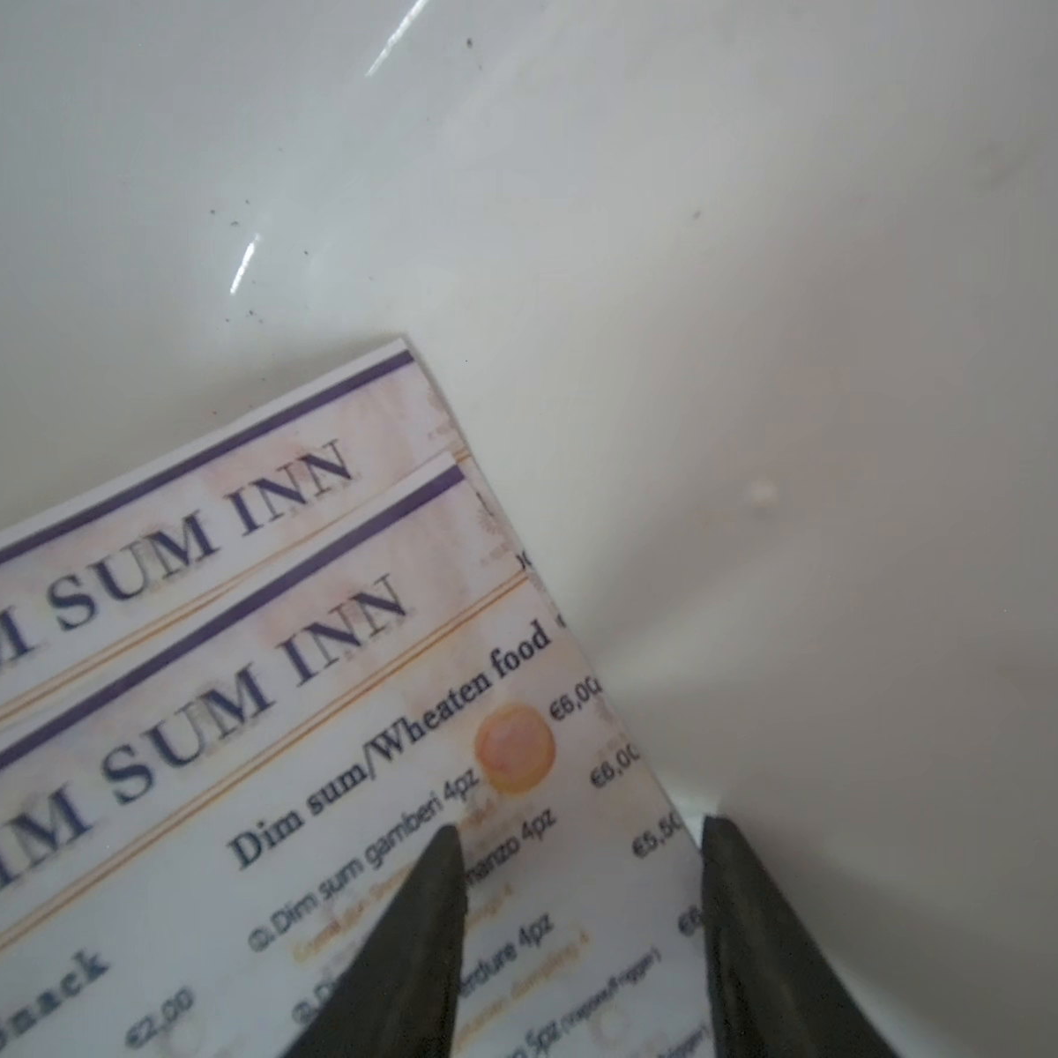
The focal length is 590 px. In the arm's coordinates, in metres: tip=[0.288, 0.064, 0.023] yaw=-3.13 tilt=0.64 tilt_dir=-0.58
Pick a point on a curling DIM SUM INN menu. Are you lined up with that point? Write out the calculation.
Curling DIM SUM INN menu: pixel (127, 879)
Spot straight below the gripper: (598, 854)
Error right in the picture ≈ -0.058 m
Error up in the picture ≈ 0.000 m
Picture right, in the arm's axes = (cos(yaw), sin(yaw)) = (cos(-3.13), sin(-3.13)) = (-1.000, -0.012)
Picture up, in the arm's axes = (-sin(yaw), cos(yaw)) = (0.012, -1.000)
Move = error right × picture right + error up × picture up = -0.058 × (-1.000, -0.012) + 0.000 × (0.012, -1.000) = (0.058, 0.001) m
Target = tip + move = (0.288, 0.064) + (0.058, 0.001) = (0.346, 0.065) m
Distance to move = √(0.058² + 0.001²) = 0.058 m
Lined up (within 0.02 m)? 0.058 ≥ 0.02, so no
